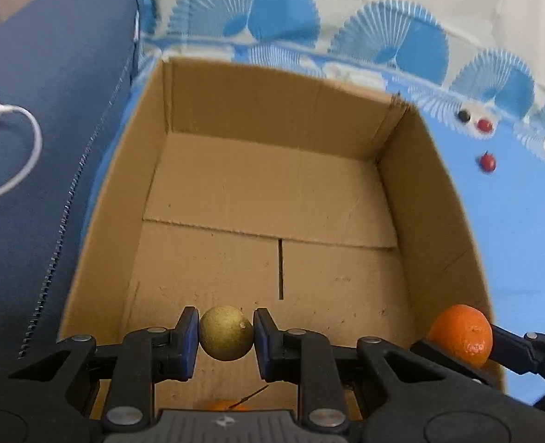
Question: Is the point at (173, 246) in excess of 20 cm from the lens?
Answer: Yes.

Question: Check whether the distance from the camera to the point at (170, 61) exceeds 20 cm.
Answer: Yes.

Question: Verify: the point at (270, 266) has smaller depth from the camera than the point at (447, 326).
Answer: No.

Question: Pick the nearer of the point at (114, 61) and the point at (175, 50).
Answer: The point at (114, 61).

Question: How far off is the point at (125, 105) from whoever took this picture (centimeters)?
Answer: 45.9 cm.

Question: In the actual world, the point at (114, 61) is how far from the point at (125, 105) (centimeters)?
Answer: 7.6 cm.

